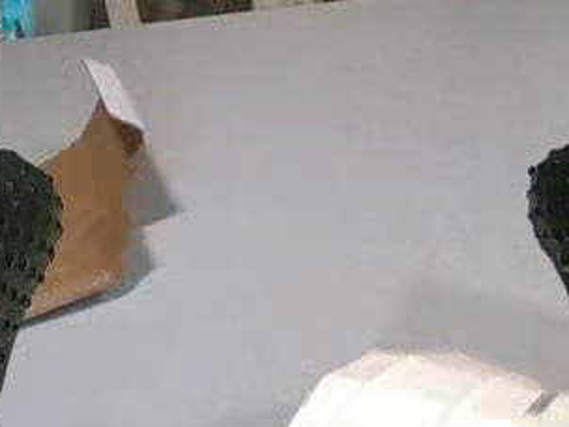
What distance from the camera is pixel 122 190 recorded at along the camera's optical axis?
0.350m

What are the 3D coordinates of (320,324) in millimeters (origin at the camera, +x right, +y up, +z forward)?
(13, -41, 291)

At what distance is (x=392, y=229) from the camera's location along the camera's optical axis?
1.119 ft

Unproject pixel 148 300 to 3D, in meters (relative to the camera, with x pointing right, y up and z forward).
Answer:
(-0.057, -0.036, 0.318)

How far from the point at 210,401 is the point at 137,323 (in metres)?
0.060

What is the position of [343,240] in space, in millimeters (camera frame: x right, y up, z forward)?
(26, -11, 339)

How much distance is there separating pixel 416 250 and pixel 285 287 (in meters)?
0.058

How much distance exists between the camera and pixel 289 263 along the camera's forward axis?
32.9cm

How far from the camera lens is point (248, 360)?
278mm

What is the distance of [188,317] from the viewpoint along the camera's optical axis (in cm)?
30.4

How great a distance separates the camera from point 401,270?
313 millimetres

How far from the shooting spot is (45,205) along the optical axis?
0.093 m

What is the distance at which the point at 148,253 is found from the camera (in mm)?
351

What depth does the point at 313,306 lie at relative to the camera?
30.1cm
